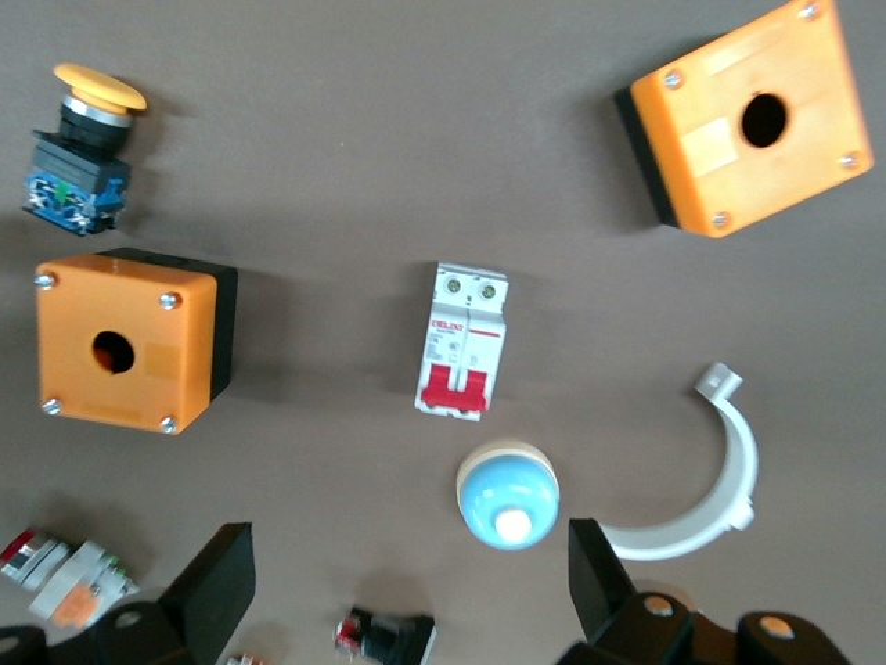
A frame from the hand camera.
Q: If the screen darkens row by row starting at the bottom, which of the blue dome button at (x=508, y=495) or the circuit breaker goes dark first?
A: the blue dome button
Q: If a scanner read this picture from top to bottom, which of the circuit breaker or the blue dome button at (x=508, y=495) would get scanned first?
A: the circuit breaker
